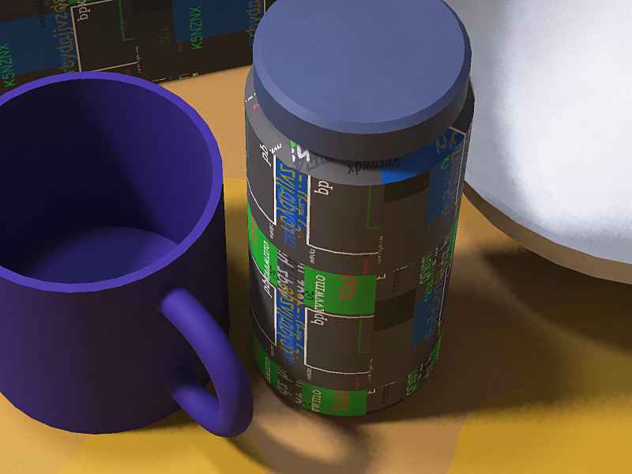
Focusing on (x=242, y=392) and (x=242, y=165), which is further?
(x=242, y=165)

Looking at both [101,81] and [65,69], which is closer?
[101,81]

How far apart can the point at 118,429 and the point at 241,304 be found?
0.205 ft

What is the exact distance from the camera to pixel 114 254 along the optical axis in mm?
570

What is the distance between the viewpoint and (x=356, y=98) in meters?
0.427

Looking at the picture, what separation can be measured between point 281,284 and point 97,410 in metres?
0.079

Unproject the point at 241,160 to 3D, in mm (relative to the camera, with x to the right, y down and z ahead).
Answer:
(-27, -27, 601)

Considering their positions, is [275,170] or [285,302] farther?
[285,302]

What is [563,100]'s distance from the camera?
614 millimetres

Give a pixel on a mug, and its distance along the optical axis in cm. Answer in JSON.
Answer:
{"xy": [105, 217], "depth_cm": 57.3}

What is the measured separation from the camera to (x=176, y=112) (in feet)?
1.683

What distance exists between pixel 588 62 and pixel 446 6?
0.187 m

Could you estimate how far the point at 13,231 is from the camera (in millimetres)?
554

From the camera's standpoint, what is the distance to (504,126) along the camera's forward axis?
1.980ft

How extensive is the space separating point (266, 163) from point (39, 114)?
10.6cm

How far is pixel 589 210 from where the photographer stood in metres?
0.585

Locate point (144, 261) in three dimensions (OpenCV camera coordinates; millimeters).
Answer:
(-59, 8, 569)

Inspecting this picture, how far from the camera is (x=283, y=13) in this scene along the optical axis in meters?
0.444
